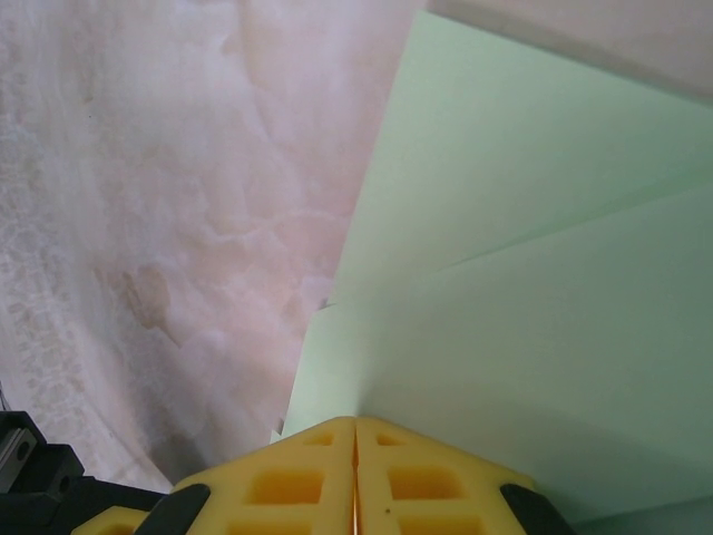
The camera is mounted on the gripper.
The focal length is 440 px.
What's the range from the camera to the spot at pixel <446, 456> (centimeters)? 7.2 centimeters
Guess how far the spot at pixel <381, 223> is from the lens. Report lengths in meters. 0.077 meters
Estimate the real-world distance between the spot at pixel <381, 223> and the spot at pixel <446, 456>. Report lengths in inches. 1.6 inches
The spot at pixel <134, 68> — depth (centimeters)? 12.8 centimeters
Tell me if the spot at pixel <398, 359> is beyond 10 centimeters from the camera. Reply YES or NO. NO
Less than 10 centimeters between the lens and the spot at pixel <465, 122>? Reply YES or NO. YES
